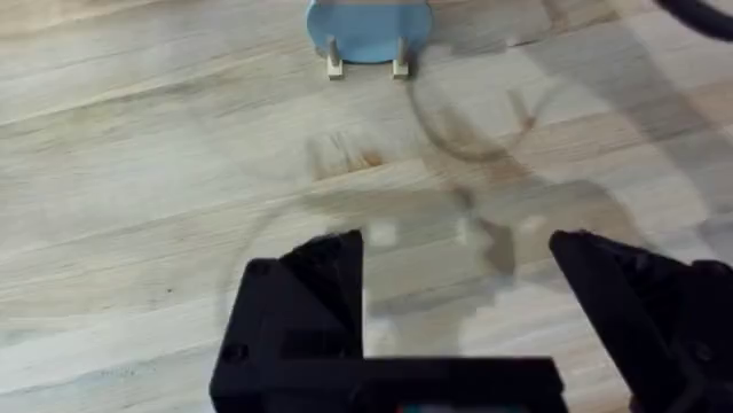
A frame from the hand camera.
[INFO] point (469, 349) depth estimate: 17.1in
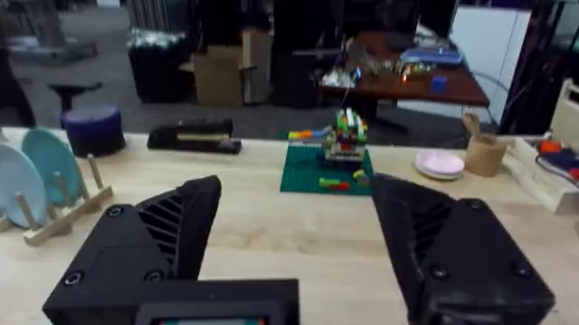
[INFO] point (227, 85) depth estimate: 129.6in
